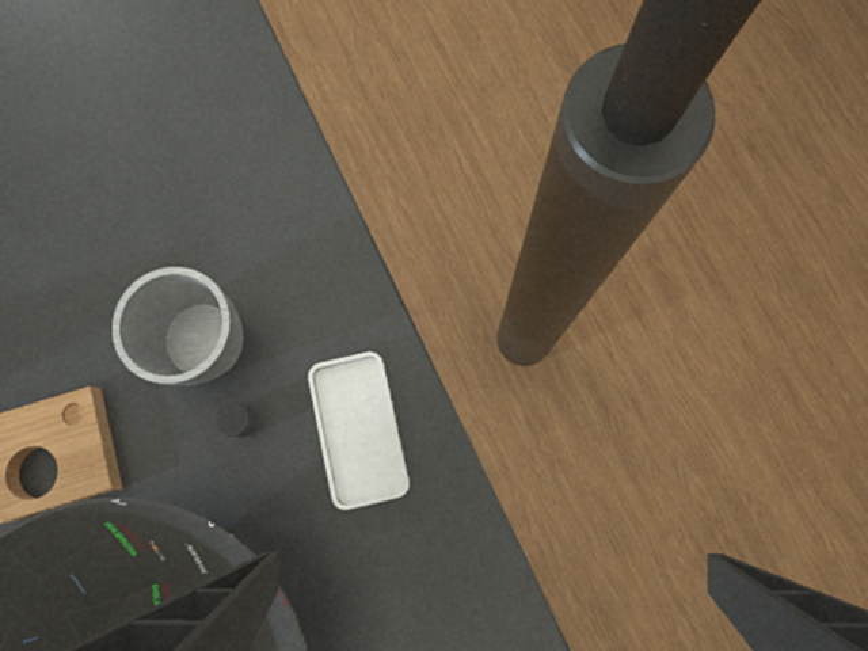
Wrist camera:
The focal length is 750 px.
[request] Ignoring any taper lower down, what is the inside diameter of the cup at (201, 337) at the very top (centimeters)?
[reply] 5.5
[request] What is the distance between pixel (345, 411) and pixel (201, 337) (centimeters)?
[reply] 9.6
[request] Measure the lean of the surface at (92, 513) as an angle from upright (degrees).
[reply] 19
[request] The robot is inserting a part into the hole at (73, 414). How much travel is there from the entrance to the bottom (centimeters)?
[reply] 0.3
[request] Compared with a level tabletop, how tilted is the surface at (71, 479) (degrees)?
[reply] 0
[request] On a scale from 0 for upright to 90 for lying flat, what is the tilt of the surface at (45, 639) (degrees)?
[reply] 40
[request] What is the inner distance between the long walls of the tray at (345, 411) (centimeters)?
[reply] 3.9
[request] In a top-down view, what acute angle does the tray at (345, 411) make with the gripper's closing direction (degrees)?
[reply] 77
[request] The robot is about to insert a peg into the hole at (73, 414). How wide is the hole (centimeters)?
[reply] 1.3
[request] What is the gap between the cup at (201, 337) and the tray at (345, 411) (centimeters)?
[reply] 4.1
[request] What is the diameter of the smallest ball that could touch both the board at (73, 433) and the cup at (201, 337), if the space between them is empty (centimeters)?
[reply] 3.8
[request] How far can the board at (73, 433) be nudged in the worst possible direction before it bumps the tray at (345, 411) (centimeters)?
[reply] 11.8
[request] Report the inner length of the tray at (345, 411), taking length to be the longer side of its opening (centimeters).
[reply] 7.8
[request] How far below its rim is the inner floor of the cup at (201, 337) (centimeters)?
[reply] 4.7
